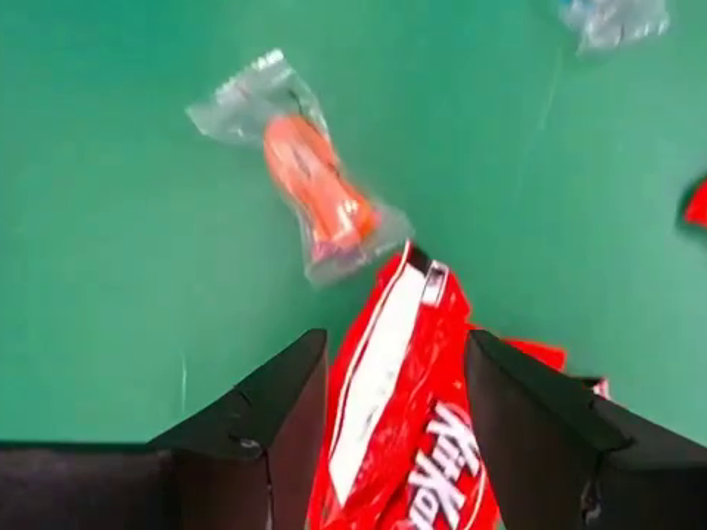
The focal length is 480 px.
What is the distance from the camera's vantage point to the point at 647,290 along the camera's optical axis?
0.553ft

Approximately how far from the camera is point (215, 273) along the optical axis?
0.516 feet

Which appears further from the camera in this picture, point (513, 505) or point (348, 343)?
point (348, 343)

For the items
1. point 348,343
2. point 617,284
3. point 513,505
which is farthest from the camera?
point 617,284

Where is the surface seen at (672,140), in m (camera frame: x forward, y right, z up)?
(0.174, 0.114, 0.045)

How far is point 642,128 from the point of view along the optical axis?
17.3 cm

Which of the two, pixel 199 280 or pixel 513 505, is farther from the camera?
pixel 199 280

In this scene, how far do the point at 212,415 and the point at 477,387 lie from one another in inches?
2.03

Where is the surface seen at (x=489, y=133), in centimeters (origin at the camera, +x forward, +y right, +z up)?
(16.9, 4.8, 4.6)

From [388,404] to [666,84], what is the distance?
15.2cm

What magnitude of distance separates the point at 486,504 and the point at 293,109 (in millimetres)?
140

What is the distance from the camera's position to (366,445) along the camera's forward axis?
14.1cm

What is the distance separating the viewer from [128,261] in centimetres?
15.5

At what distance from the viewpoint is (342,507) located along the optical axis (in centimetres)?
14.2

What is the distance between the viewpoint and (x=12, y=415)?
14.8 cm

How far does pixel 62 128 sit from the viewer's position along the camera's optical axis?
0.16 meters

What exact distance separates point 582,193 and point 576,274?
2.9cm

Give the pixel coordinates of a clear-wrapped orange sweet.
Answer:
(311, 186)
